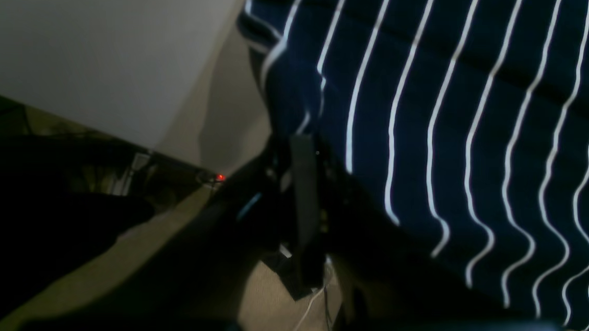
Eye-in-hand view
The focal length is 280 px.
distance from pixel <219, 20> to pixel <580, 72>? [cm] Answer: Approximately 23.7 cm.
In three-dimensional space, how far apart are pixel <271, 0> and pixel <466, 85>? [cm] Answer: Approximately 13.2 cm.
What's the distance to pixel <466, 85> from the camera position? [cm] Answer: Approximately 17.9 cm.
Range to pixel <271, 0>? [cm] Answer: Approximately 16.7 cm.
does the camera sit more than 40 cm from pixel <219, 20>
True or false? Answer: False.
